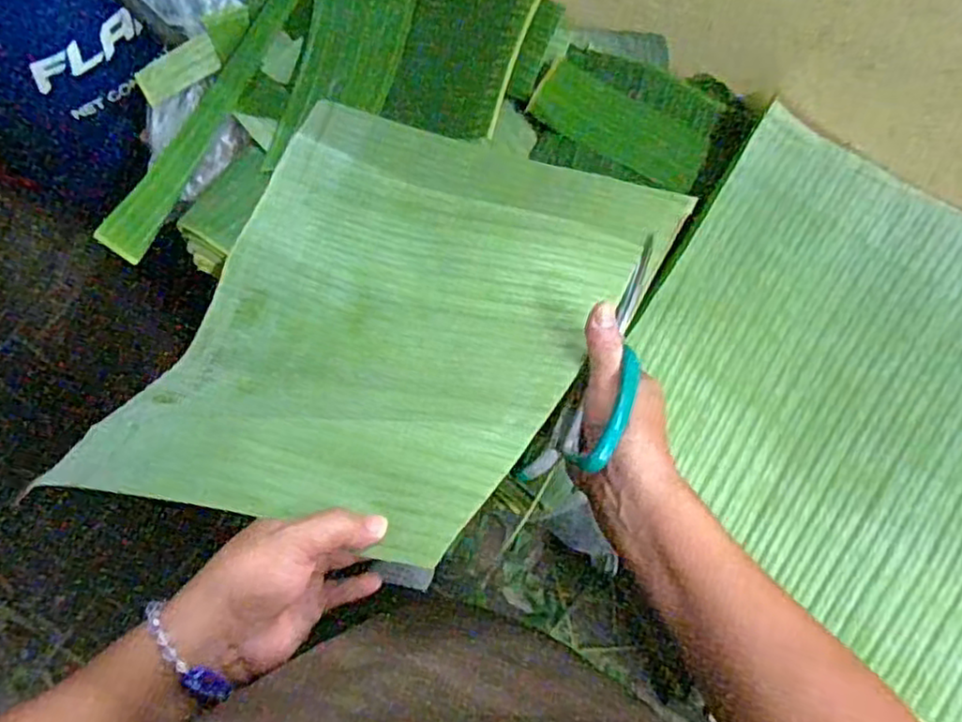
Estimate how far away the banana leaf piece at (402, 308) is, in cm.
50.9
